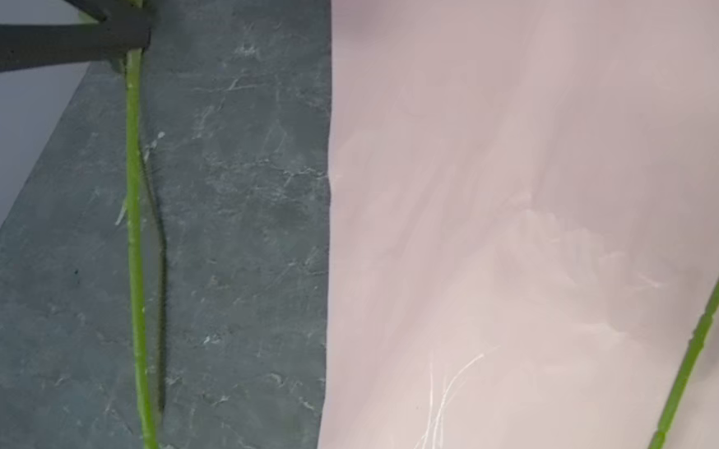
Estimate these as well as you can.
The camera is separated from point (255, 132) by 45.2 cm.
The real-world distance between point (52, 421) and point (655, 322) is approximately 44.5 cm.
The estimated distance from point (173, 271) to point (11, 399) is 18.2 cm.
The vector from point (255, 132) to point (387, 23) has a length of 12.5 cm.
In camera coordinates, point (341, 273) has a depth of 35.5 cm.
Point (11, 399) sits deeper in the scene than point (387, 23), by 11.5 cm.
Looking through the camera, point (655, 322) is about 22.8 cm away.
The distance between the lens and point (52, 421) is 47.8 cm.
